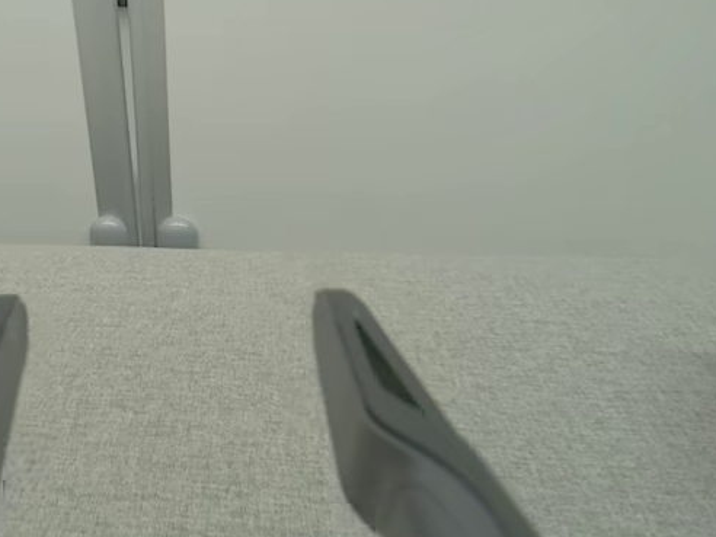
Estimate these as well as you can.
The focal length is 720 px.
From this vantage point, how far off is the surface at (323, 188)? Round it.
68cm or so.

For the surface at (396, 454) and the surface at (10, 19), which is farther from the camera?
Looks like the surface at (10, 19).

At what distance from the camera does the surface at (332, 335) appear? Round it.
The surface at (332, 335) sits about 10cm away.

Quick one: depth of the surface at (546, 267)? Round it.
Depth: 40cm.

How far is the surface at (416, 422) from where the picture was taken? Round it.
I'd estimate 9cm.

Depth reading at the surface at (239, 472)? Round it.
That's 24cm.

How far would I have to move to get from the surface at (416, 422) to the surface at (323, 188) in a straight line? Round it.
roughly 60cm

